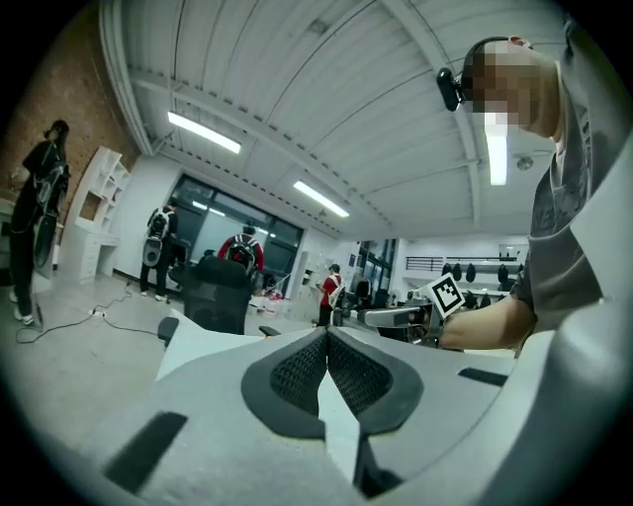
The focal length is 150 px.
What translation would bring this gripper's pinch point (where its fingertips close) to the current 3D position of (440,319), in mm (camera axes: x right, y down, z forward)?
(197, 62, 99)

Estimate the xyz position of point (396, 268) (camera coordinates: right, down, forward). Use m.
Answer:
(2.541, 0.514, 4.878)

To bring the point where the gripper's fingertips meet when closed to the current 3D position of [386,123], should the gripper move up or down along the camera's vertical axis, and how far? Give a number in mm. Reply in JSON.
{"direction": "up", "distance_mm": 1523}

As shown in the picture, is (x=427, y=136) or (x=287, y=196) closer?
(x=427, y=136)

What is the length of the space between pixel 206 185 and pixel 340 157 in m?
3.23

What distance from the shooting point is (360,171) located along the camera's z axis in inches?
85.92

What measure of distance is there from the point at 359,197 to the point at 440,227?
1.91 meters

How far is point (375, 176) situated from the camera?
2.19m

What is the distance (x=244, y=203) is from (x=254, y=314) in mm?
2796

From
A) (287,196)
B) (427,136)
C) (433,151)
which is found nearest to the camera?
(427,136)

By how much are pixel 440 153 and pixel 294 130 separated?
1.93 m

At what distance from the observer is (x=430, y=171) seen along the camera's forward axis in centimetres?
170.6

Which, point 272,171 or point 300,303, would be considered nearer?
point 272,171

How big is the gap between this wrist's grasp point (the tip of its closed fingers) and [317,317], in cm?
426.0

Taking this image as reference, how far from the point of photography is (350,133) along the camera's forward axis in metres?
1.56

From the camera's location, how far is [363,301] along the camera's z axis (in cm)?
535.7

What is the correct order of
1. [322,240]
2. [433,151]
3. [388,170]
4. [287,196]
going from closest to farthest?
[433,151], [388,170], [287,196], [322,240]

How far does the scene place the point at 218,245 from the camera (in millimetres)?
3172

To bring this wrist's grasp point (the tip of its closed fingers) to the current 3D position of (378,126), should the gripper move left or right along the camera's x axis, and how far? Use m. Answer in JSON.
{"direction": "right", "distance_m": 0.634}

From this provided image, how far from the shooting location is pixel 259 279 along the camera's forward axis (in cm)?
379.9

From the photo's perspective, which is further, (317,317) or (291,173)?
(317,317)

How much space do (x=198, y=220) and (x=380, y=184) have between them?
393.5cm

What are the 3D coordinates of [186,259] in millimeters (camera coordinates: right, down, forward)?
(-3077, 133, 2700)

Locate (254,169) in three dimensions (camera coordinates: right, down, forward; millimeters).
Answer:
(-1384, -1717, 2664)

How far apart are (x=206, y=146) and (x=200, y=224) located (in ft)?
5.65

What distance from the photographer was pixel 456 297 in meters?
0.21

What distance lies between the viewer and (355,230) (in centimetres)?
456.1
